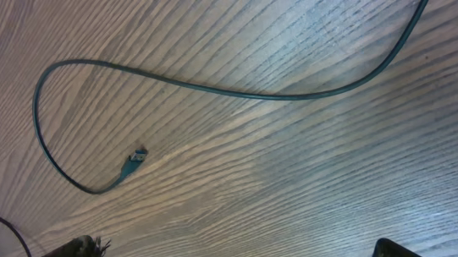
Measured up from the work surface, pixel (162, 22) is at 0.0 cm.
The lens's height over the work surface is 21.6 cm.
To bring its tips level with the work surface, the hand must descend 14.7 cm.
